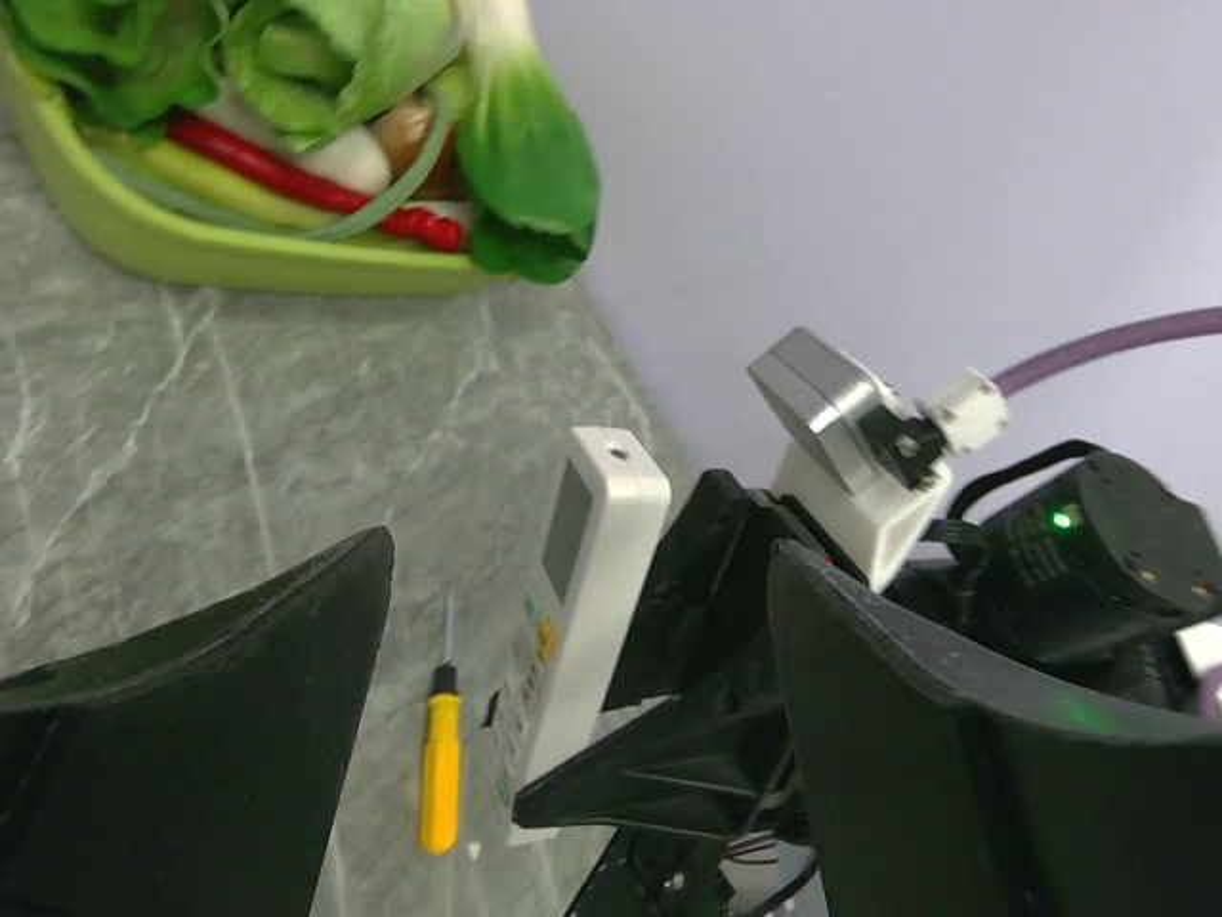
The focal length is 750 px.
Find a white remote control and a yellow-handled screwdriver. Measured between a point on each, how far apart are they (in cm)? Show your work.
White remote control: pixel (613, 497), depth ≈ 18.6 cm
Yellow-handled screwdriver: pixel (443, 746), depth ≈ 41.8 cm
Offset across the image ≈ 17.7 cm
Depth offset = 41.8 - 18.6 = 23.2 cm
Distance = √(offset across the image² + depth offset²) = √(17.7² + 23.2²) = 29.2 cm
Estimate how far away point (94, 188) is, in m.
0.34
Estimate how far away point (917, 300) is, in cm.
62.8
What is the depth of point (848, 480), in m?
0.23
